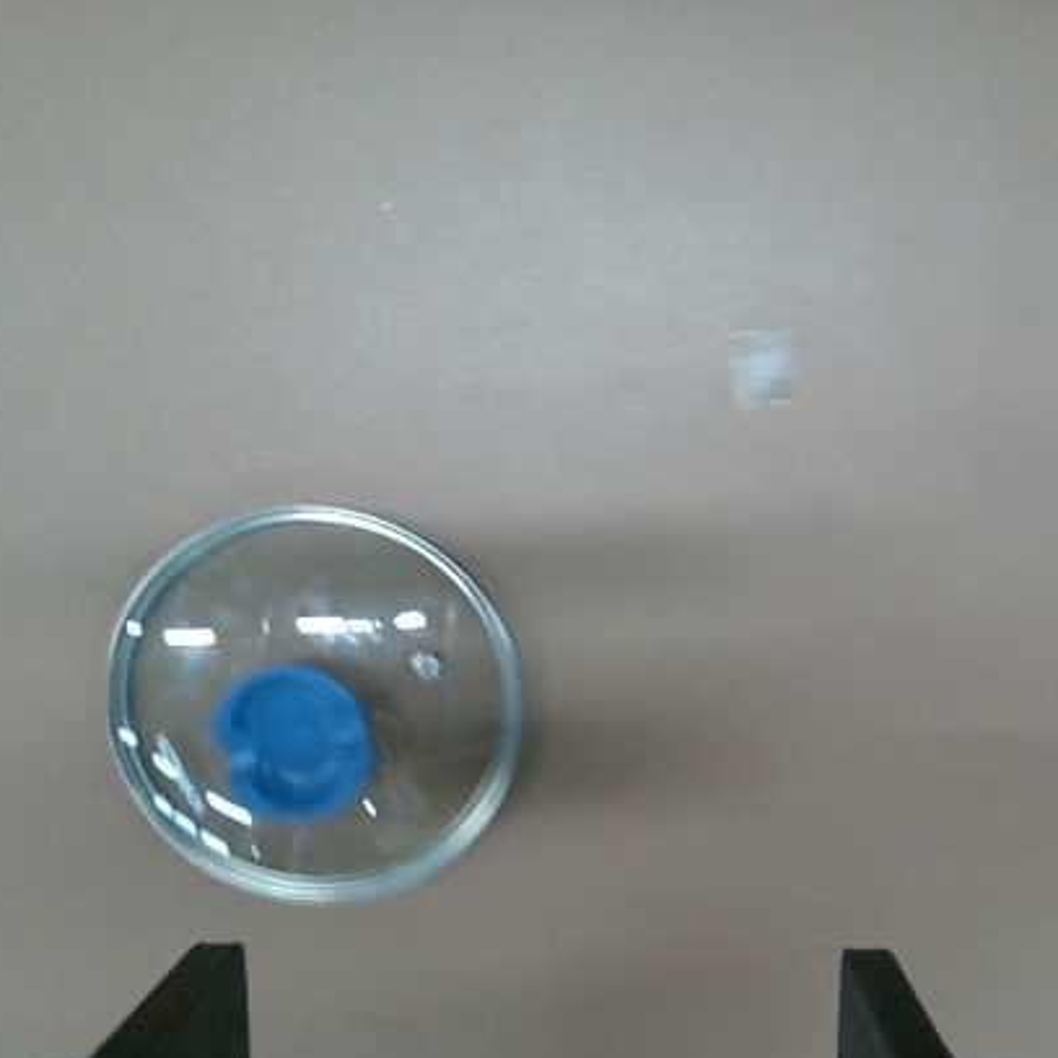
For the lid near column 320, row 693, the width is 6.8 inches.
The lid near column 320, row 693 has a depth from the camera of 15.2 inches.
